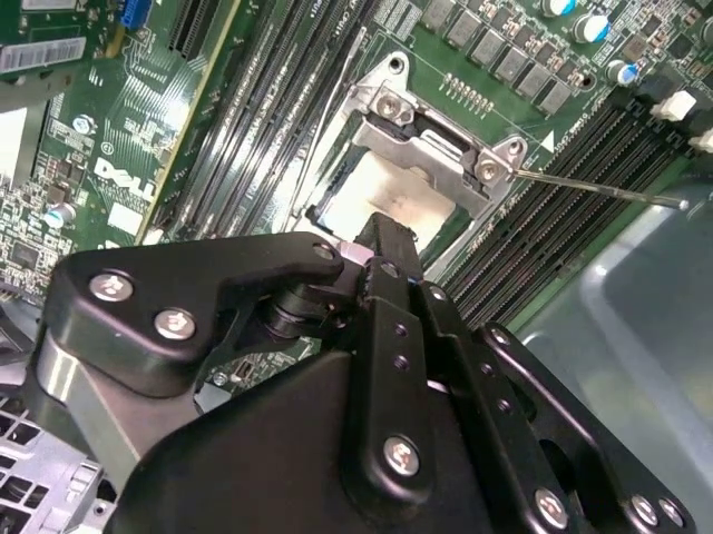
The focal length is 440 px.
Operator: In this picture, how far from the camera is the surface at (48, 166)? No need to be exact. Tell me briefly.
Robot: Somewhere near 184 mm.
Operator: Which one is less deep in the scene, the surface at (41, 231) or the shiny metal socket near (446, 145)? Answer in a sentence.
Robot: It looks like the shiny metal socket near (446, 145) is nearer.
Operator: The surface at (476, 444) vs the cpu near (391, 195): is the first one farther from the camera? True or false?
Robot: False.
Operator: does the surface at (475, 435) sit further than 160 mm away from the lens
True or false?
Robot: False.
